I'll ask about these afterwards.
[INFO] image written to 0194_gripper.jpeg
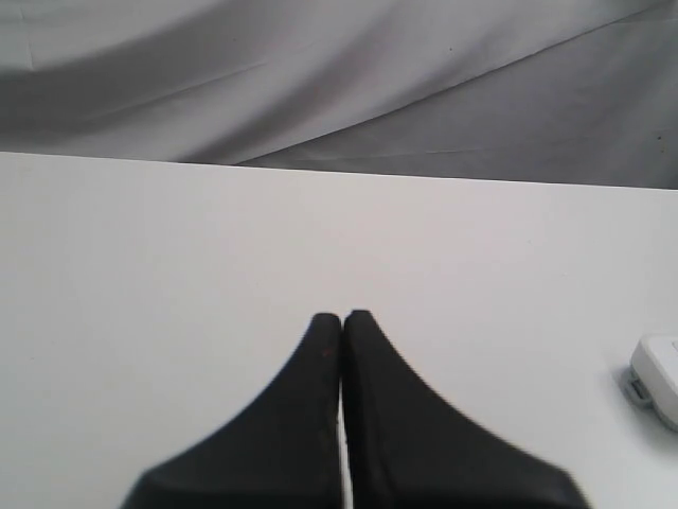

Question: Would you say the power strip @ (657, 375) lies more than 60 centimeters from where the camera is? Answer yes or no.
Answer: no

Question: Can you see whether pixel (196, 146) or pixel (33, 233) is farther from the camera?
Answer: pixel (196, 146)

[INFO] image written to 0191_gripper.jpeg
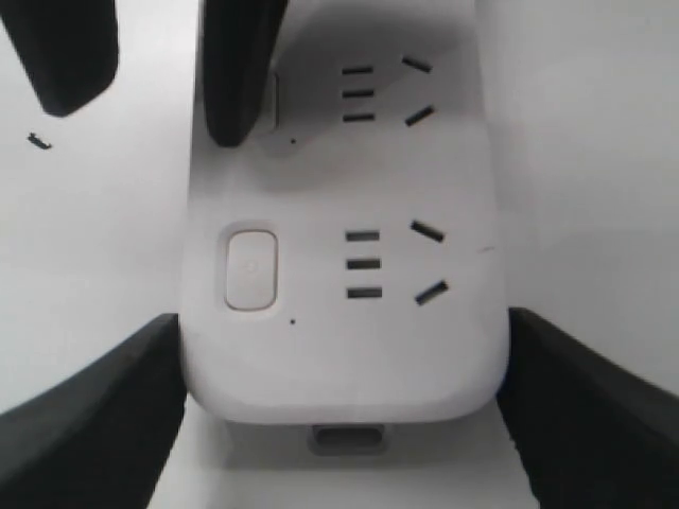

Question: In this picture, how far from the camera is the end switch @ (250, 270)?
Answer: about 11.1 centimeters

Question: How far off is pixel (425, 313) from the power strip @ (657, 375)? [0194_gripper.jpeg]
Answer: about 16.2 centimeters

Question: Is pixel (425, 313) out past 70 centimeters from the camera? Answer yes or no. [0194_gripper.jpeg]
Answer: no

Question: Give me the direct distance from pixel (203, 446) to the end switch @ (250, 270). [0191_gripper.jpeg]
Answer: about 5.2 centimeters

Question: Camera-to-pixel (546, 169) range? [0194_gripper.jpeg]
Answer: about 113.8 centimeters

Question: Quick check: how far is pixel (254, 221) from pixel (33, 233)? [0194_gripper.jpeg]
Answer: about 21.6 centimeters

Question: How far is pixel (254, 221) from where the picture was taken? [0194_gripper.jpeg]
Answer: about 55.2 centimeters

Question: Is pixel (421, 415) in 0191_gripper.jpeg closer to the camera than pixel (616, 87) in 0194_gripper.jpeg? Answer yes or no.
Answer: yes

